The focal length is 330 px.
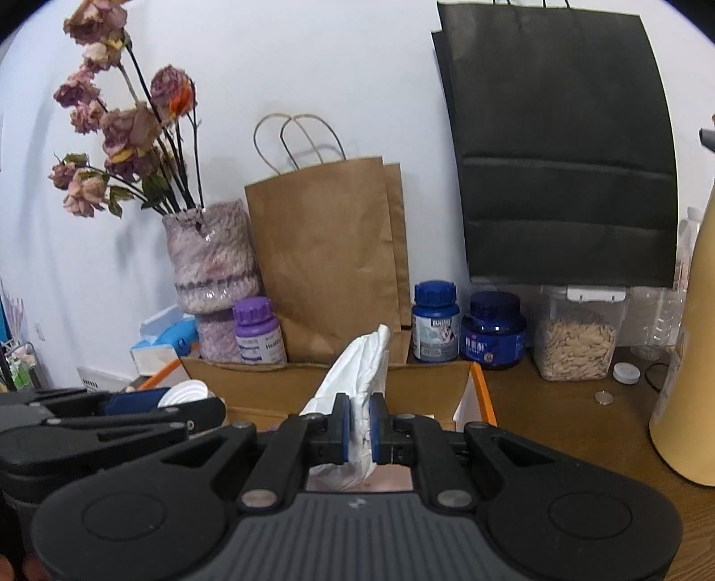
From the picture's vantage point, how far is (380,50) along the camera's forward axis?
13.21 inches

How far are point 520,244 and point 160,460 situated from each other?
326mm

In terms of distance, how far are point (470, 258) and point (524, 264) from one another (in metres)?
0.056

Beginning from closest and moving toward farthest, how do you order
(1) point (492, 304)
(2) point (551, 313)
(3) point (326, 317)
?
1. (2) point (551, 313)
2. (1) point (492, 304)
3. (3) point (326, 317)

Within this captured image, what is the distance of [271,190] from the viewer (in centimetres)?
39.8

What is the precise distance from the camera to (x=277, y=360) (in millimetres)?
432

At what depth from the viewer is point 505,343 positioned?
1.207 ft

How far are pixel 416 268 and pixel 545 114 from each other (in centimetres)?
26.6

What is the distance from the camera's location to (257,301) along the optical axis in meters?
0.417

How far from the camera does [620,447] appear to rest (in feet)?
0.734

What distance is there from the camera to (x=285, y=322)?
45.8 centimetres

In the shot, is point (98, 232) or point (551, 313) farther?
point (98, 232)

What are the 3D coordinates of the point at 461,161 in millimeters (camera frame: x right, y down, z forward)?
(100, -156, 284)

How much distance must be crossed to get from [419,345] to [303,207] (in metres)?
0.226

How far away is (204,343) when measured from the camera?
0.460 meters

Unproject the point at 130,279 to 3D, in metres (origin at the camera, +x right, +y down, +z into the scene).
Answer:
(-0.519, -0.097, 0.624)

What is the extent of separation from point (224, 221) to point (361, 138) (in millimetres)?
213

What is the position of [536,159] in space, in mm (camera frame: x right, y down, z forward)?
(172, -157, 260)

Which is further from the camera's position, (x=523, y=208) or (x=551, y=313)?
(x=551, y=313)

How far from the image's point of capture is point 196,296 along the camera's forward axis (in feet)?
1.353

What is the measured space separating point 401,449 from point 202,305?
1.307 ft

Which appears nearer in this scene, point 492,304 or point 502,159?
point 502,159

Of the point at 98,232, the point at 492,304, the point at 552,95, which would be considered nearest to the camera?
the point at 552,95
